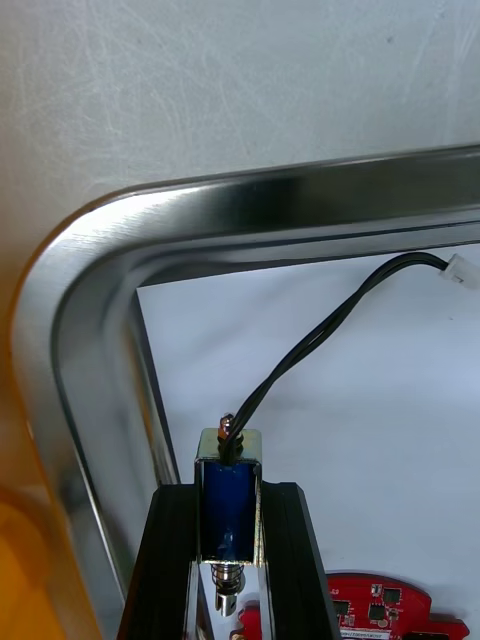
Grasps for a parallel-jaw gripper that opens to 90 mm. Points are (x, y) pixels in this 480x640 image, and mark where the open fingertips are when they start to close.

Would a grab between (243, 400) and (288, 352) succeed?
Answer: No

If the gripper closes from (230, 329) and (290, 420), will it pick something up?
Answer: Yes

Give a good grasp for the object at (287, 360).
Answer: [[240, 355], [289, 398]]

